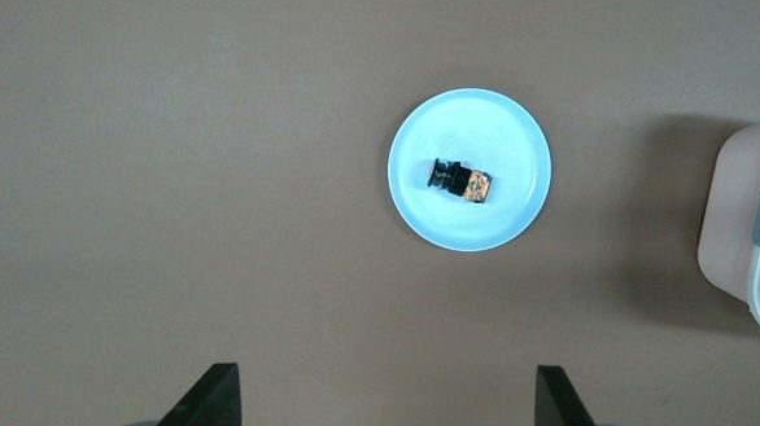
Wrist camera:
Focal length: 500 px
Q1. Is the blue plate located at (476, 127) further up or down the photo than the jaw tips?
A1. Up.

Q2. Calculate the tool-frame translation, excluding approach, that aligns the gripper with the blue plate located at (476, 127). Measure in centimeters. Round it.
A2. 8 cm to the right, 11 cm up.

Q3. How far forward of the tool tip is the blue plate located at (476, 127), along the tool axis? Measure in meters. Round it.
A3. 0.43 m.

